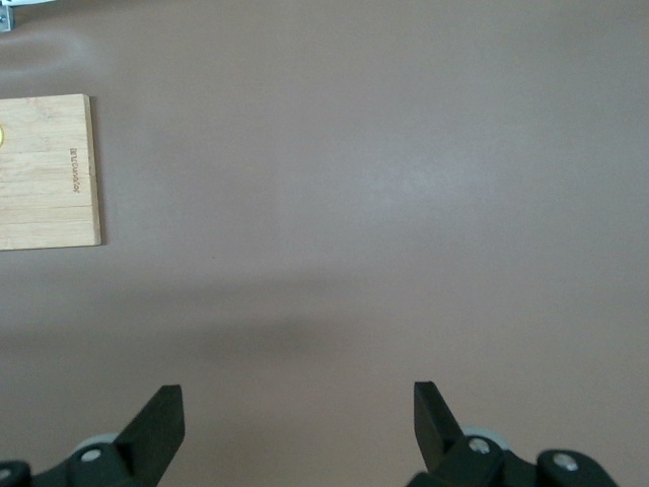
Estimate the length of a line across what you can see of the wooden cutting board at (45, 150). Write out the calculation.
True size ~ 23.6 cm
Edge pixels: (43, 98), (50, 247)
Apparent size = sqrt((50 - 43)**2 + (247 - 98)**2) = 149 px
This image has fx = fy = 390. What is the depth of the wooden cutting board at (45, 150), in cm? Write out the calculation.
Depth = focal length * true size / apparent size = 390 * 23.6 / 149 = 61.8 cm
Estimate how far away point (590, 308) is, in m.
0.592
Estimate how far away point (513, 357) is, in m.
0.603
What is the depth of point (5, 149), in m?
0.619
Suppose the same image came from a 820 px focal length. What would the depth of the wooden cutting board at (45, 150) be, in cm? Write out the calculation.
Depth = focal length * true size / apparent size = 820 * 23.6 / 149 = 129.9 cm
